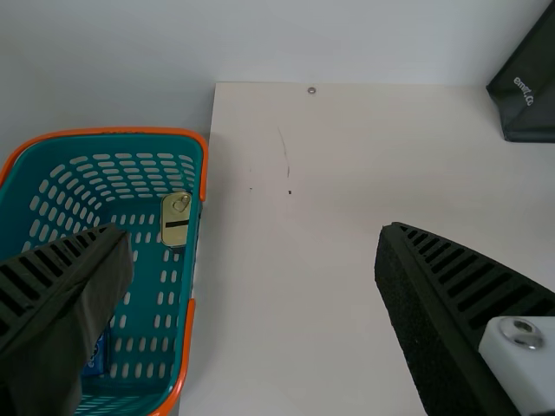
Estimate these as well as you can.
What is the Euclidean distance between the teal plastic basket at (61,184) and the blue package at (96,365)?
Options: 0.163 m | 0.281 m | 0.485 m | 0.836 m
0.281 m
